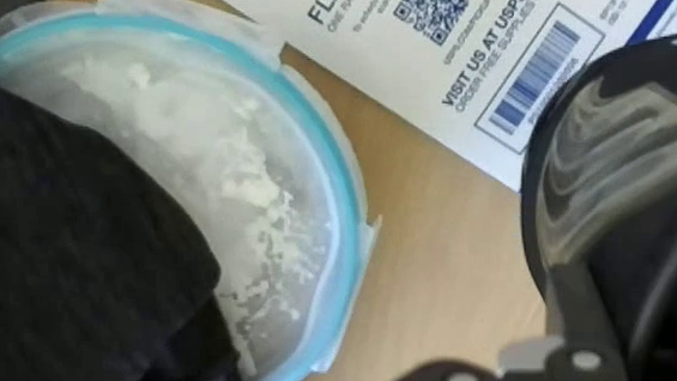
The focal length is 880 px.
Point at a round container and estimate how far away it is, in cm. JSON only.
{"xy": [156, 70], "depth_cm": 30.7}
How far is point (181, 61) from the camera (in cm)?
30.4
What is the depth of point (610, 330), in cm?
14.6
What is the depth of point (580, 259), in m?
0.171
